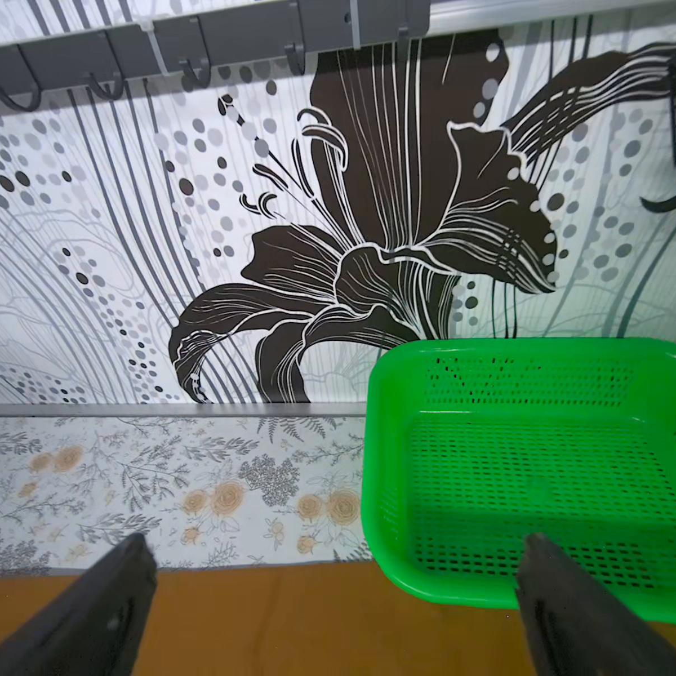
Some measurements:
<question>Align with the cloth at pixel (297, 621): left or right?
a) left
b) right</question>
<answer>a</answer>
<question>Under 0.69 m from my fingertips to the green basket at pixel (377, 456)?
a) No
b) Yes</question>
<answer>b</answer>
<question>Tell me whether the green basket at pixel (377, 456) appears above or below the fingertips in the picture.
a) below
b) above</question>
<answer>b</answer>
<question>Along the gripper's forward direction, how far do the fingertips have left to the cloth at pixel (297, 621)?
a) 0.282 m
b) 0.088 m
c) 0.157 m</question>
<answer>c</answer>
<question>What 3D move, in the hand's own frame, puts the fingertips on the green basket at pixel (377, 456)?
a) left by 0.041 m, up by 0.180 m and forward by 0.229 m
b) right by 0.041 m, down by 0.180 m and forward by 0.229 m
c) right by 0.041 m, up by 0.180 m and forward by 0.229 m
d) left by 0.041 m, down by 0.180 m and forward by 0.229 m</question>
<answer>b</answer>
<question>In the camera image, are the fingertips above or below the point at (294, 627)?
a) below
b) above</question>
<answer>b</answer>
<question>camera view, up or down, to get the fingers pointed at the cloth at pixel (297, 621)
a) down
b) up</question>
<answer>a</answer>
